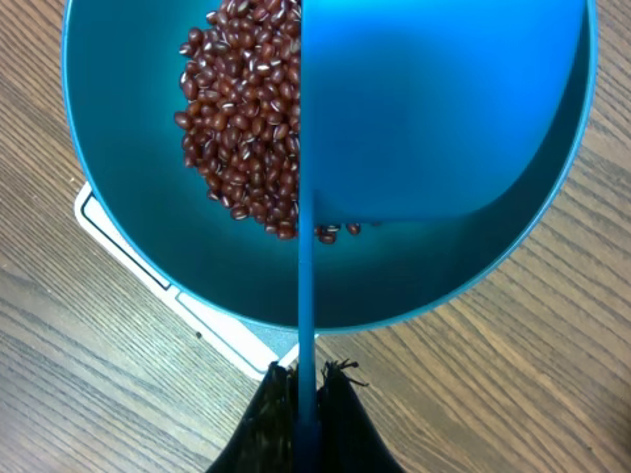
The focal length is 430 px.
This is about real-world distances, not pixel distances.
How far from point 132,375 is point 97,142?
175 mm

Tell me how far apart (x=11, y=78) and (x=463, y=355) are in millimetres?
310

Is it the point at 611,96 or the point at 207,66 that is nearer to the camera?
the point at 207,66

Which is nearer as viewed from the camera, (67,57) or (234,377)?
(67,57)

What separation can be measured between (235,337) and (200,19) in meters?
0.161

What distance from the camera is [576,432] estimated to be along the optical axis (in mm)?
242

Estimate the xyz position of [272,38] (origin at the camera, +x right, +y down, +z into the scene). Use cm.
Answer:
(-1.7, -8.1, 17.4)

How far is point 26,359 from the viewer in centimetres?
27.8

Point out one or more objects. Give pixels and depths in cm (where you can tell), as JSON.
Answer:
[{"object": "blue scoop", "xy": [427, 105]}, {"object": "white scale", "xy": [112, 230]}, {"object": "blue bowl", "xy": [493, 263], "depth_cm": 13.0}]

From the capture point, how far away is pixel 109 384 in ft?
0.895

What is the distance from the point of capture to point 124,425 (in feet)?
0.906

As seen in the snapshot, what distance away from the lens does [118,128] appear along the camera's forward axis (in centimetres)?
16.1

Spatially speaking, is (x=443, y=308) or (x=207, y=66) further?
(x=443, y=308)

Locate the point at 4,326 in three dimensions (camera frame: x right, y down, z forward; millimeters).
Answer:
(-202, 59, 276)

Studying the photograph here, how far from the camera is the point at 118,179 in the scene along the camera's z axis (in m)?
0.154

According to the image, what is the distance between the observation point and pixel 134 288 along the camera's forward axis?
0.856ft

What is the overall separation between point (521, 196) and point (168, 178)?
5.36 inches

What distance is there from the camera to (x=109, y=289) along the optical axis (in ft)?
0.863
